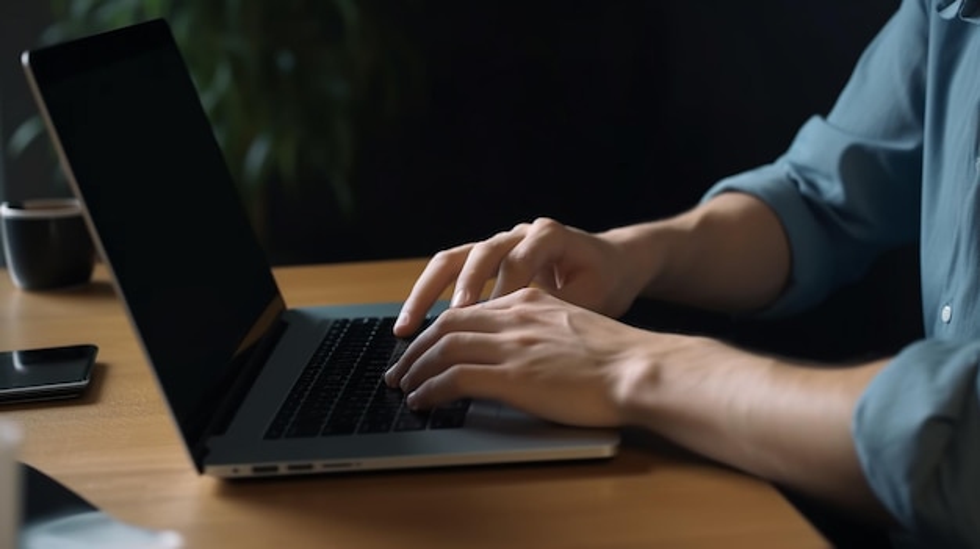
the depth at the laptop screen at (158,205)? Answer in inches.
48.8 inches

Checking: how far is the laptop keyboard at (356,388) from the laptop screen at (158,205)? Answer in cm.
16.5 centimeters

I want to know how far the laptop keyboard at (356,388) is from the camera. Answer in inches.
47.9 inches

